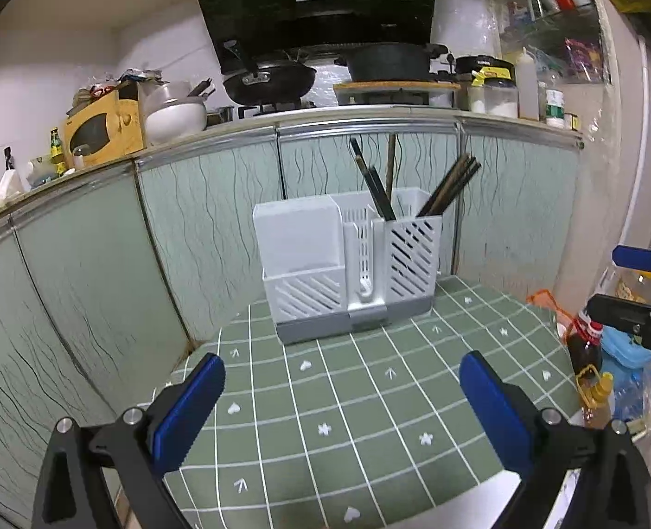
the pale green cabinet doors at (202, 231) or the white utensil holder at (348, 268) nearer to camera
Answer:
white utensil holder
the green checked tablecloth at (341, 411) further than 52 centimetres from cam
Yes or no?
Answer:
No
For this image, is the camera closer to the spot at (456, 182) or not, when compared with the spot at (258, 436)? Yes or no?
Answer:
No
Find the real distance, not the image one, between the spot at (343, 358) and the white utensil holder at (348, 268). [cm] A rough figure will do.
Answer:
12
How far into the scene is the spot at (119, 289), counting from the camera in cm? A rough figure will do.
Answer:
63
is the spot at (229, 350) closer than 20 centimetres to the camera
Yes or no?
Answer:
No
